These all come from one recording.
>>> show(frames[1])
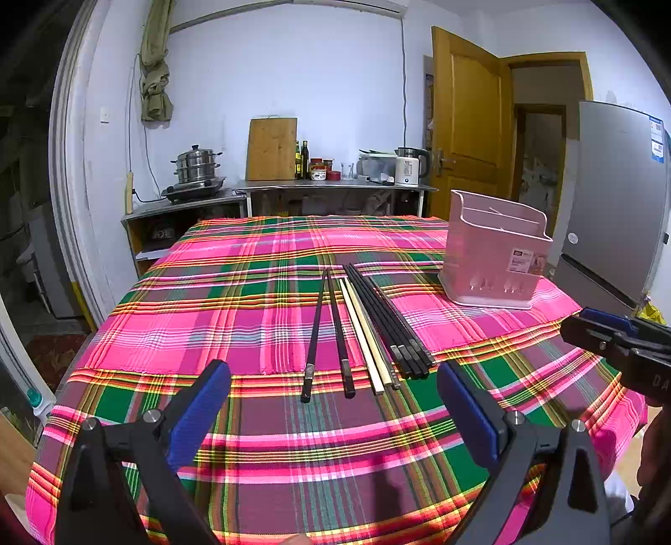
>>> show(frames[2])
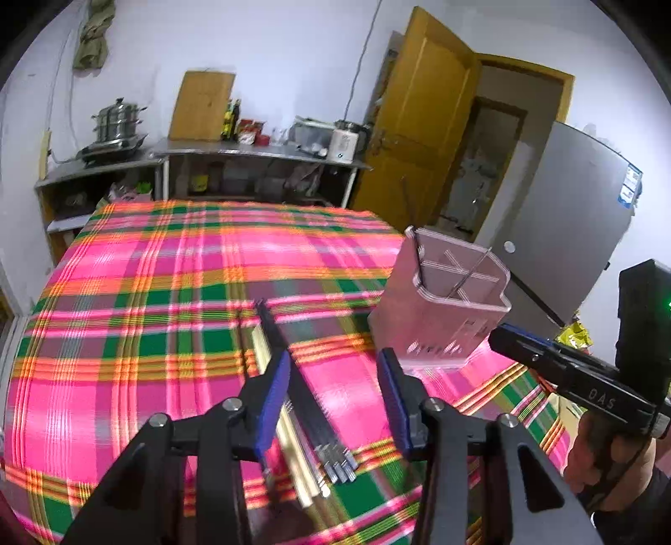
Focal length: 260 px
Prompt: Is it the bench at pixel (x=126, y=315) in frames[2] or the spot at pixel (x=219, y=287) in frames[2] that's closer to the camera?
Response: It's the bench at pixel (x=126, y=315) in frames[2].

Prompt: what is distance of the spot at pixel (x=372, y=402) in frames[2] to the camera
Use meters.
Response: I'd estimate 0.25 meters.

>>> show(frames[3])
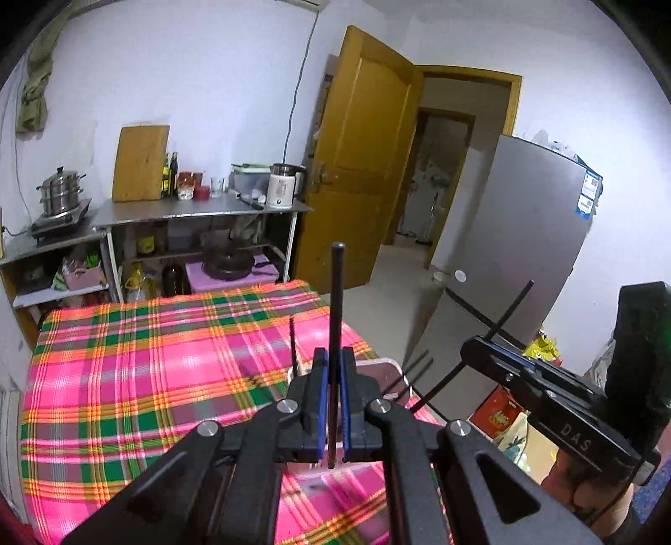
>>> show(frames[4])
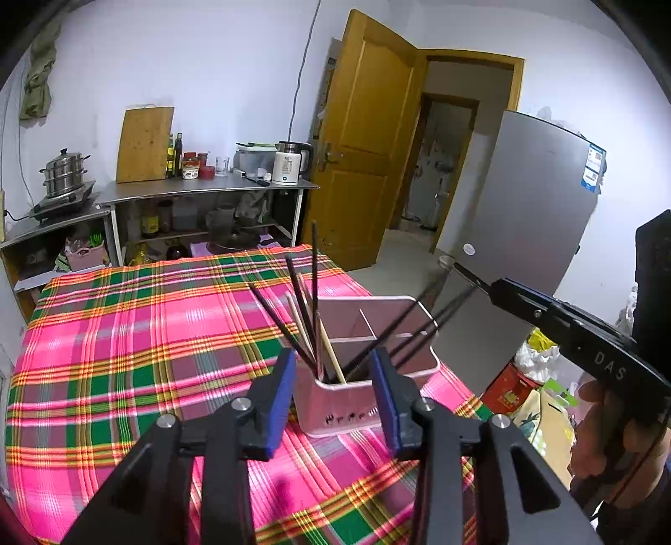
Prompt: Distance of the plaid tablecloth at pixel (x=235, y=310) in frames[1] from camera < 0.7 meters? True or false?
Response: True.

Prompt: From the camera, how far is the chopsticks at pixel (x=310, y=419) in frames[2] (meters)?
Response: Maybe 0.22 meters.

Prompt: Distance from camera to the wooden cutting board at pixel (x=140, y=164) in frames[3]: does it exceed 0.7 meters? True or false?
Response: True.

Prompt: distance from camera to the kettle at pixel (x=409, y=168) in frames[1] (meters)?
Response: About 1.32 meters.

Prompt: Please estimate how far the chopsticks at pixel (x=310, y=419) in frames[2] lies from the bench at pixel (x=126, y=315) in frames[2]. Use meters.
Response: About 0.25 meters, straight-line.

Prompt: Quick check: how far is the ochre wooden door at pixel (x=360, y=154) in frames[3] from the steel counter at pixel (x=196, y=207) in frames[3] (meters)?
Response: The distance is about 1.07 meters.

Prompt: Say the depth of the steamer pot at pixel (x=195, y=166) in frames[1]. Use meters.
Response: It's about 1.16 meters away.

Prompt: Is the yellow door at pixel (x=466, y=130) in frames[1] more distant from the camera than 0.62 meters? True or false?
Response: True.

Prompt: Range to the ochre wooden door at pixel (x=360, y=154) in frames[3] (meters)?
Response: Approximately 1.54 meters.

